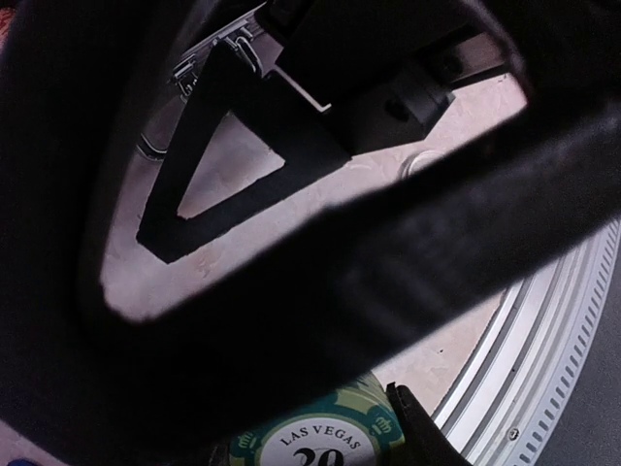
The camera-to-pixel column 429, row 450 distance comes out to 5.8cm.
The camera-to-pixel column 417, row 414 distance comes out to 7.1cm.
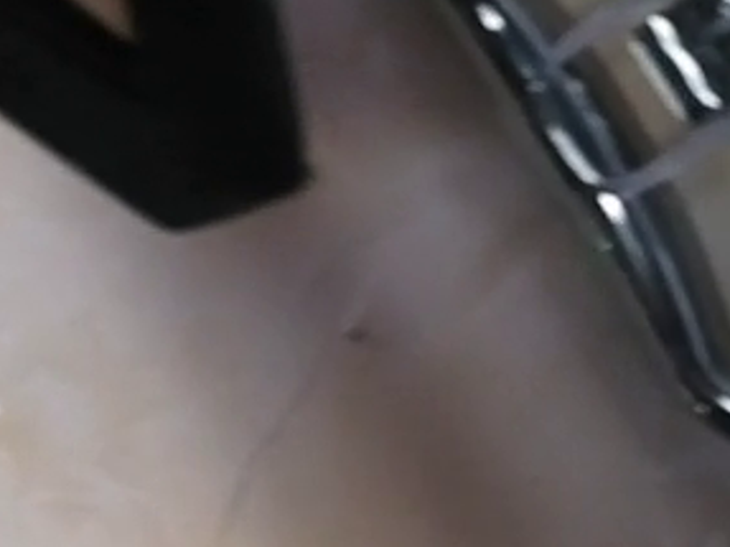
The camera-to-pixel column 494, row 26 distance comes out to 15.9cm.
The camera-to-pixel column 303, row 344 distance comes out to 16.6cm.
